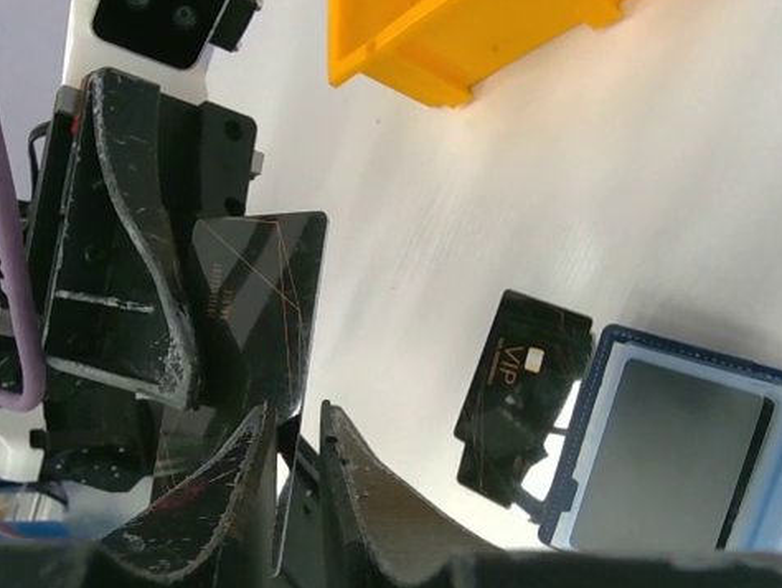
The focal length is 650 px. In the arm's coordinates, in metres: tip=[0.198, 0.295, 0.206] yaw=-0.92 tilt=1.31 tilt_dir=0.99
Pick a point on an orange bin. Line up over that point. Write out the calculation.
Orange bin: pixel (434, 9)
Going straight down, the gripper lands at: (646, 459)
Gap right in the picture: about -0.038 m
Gap up in the picture: about 0.203 m
Picture right, in the arm's axes = (cos(yaw), sin(yaw)) = (cos(-0.92), sin(-0.92)) = (0.606, -0.796)
Picture up, in the arm's axes = (-sin(yaw), cos(yaw)) = (0.796, 0.606)
Move = gap right * picture right + gap up * picture up = -0.038 * (0.606, -0.796) + 0.203 * (0.796, 0.606) = (0.139, 0.153) m
Goal = tip + move = (0.198, 0.295) + (0.139, 0.153) = (0.337, 0.448) m
Length of the move = sqrt(0.139^2 + 0.153^2) = 0.207 m
Lined up to begin with (within 0.02 m)? 0.207 >= 0.02, so no
